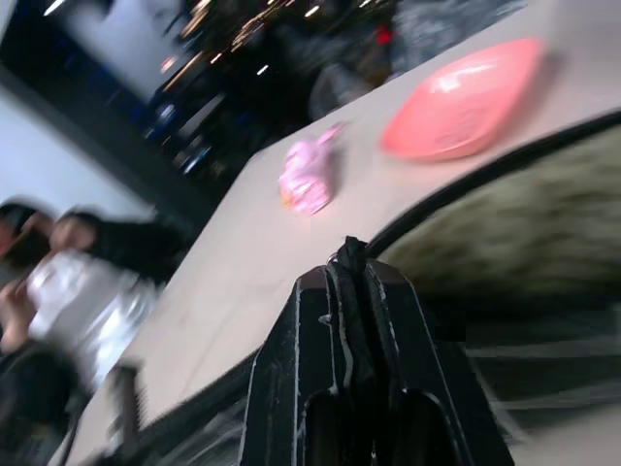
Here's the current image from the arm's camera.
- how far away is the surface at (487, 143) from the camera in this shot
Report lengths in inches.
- 12.7 in
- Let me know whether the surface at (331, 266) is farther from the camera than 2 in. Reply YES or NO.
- YES
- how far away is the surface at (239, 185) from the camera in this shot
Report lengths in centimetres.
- 78.6 cm
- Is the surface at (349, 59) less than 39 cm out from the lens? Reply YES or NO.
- NO
